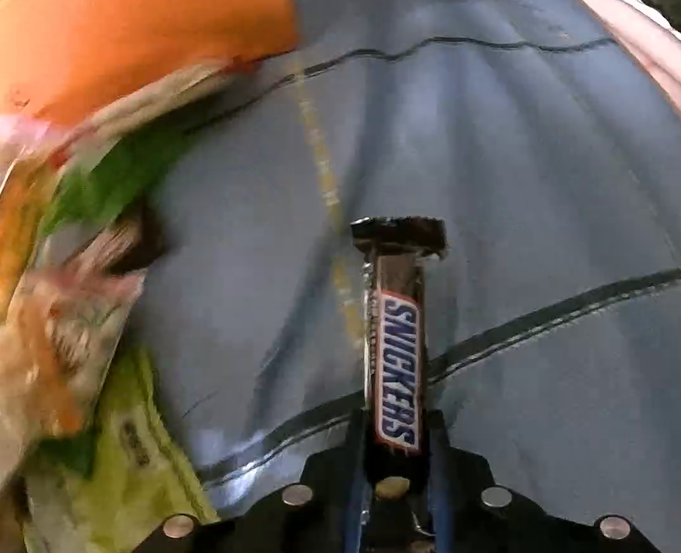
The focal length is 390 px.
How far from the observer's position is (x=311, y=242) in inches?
5.72

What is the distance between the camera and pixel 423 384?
0.11 m

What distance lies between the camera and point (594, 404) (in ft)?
0.36

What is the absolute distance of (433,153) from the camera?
15.8cm

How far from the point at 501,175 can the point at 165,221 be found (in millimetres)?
144

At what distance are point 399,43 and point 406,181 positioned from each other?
0.10 meters

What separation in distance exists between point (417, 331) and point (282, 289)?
0.05 meters

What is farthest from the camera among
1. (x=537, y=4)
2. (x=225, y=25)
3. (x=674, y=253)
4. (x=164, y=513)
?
(x=537, y=4)

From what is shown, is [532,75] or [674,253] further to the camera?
[532,75]

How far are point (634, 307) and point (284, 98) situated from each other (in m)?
0.18

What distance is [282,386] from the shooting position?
0.411 ft

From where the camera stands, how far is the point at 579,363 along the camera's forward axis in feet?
0.39

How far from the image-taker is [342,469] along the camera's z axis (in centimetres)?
8.6

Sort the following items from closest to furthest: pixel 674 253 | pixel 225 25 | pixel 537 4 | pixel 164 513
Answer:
pixel 164 513 < pixel 674 253 < pixel 225 25 < pixel 537 4

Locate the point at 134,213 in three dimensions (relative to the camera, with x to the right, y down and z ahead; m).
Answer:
(-0.095, -0.031, 0.161)

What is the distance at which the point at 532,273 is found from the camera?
13.3 cm

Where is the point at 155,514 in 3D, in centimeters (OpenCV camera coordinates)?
(-6.8, 7.9, 10.7)

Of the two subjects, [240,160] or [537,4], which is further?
[537,4]

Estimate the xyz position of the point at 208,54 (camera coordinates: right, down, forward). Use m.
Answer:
(-0.076, -0.122, 0.180)

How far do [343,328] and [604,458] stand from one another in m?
0.10

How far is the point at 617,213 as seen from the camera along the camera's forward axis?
140 millimetres

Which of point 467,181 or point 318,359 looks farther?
point 467,181
